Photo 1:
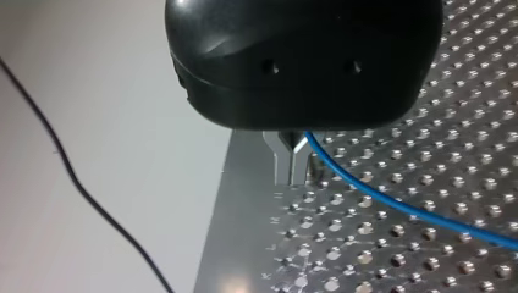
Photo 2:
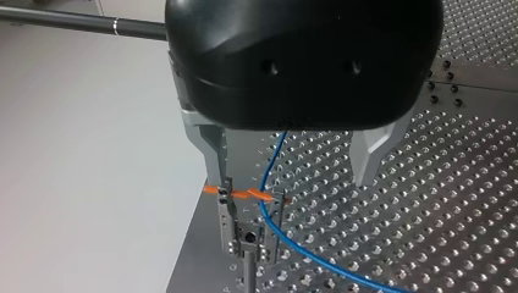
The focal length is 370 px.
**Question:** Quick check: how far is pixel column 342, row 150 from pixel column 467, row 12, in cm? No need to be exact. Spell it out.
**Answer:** forty-four centimetres

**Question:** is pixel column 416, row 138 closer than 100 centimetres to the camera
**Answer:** yes

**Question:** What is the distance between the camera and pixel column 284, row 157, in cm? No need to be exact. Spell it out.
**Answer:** forty-one centimetres

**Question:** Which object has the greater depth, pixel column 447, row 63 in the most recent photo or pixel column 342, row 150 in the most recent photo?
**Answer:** pixel column 447, row 63 in the most recent photo

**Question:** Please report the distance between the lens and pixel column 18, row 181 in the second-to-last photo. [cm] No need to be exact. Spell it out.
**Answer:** thirty-four centimetres

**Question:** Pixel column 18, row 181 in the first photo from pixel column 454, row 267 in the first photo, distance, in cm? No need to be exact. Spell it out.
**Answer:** thirty-six centimetres

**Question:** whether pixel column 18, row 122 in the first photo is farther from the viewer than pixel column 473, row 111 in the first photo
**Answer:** yes

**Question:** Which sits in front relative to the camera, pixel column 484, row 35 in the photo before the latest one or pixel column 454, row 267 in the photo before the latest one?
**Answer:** pixel column 454, row 267 in the photo before the latest one

